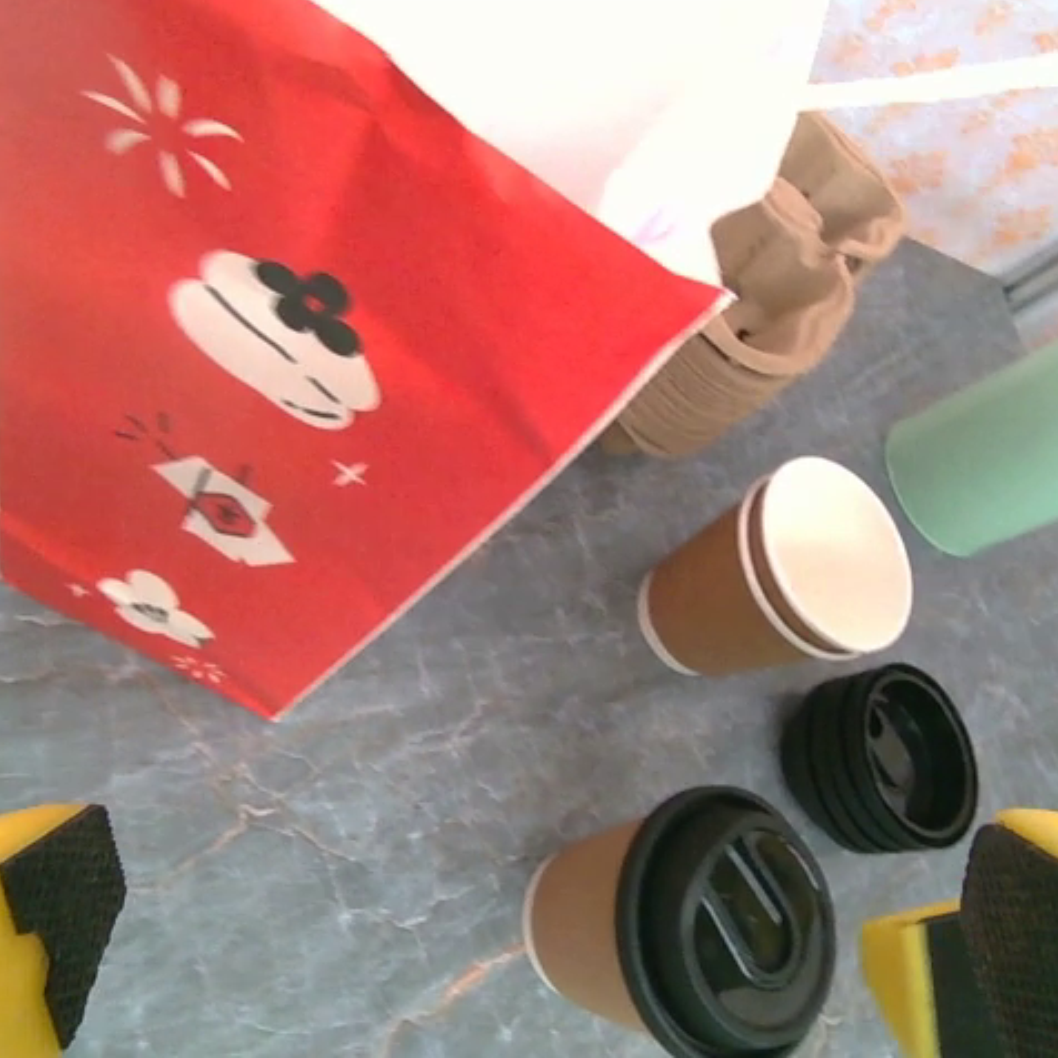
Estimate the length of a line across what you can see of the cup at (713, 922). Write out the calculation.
True size: about 12.1 cm
Opposite edges: (523, 922), (834, 922)
Size in the image = 834 - 523 = 311 px
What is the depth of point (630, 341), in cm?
12.9
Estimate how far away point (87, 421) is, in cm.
19.7
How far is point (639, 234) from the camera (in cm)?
12.5
